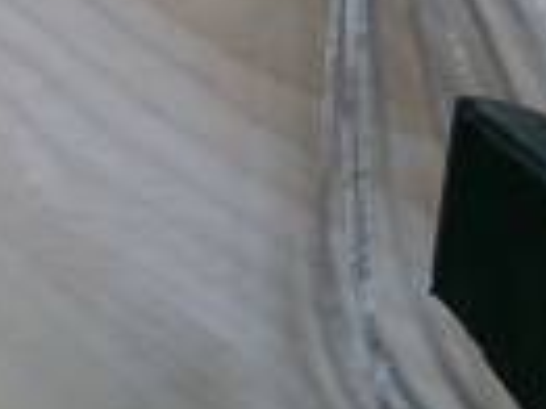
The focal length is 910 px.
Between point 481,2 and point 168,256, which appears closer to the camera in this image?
point 168,256

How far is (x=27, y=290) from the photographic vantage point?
15.8 centimetres

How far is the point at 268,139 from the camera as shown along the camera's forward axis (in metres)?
0.178

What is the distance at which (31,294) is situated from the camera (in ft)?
0.519

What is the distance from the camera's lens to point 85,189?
0.544ft

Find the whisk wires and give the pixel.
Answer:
[406,114]

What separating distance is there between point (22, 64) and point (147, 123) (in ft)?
0.088

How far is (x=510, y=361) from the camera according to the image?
10.0 centimetres

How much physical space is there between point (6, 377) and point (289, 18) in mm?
90

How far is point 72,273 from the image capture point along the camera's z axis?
0.161 metres

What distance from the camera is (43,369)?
0.155 m

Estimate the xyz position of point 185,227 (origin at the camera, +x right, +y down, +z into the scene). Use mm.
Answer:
(-17, 4, 169)

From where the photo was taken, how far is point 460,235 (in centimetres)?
10.8

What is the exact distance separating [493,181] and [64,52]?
3.98 inches

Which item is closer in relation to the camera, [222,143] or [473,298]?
[473,298]

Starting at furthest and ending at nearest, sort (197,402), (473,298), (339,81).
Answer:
1. (339,81)
2. (197,402)
3. (473,298)

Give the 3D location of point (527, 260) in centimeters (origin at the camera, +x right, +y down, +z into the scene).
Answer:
(2.4, 0.5, 9.5)
